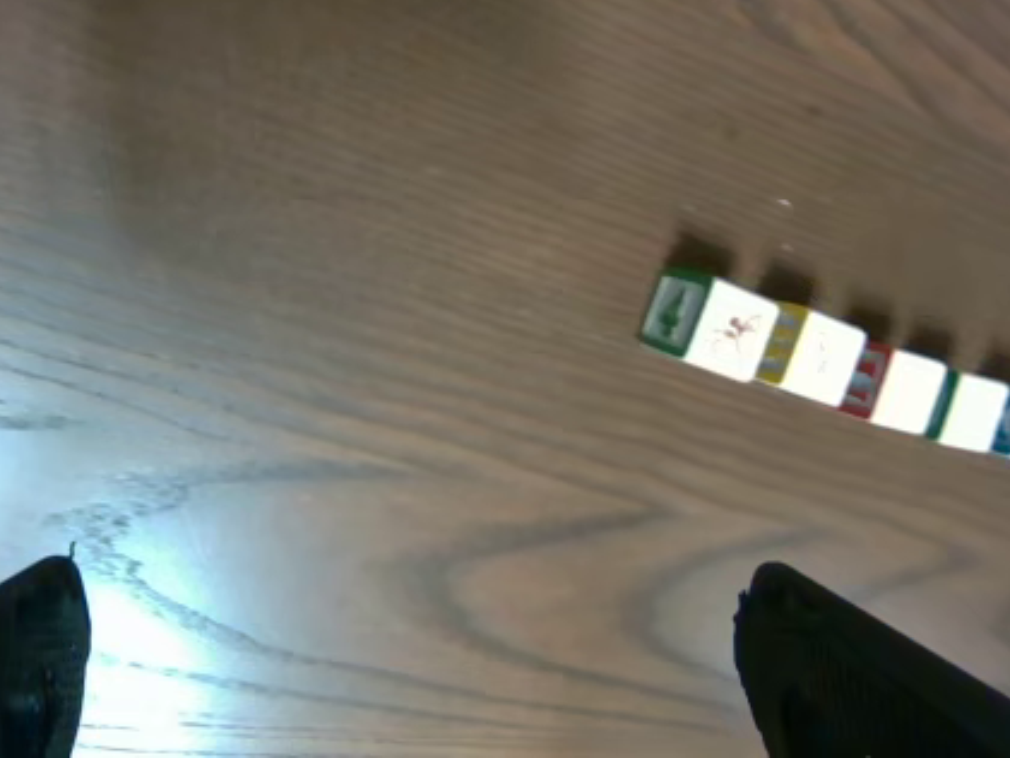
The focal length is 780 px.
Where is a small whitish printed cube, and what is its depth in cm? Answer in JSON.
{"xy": [967, 417], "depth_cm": 31.4}
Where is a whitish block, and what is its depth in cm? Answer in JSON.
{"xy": [915, 374], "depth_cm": 29.9}
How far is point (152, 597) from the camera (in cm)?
24.4
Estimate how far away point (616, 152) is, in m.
0.269
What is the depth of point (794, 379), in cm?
27.8
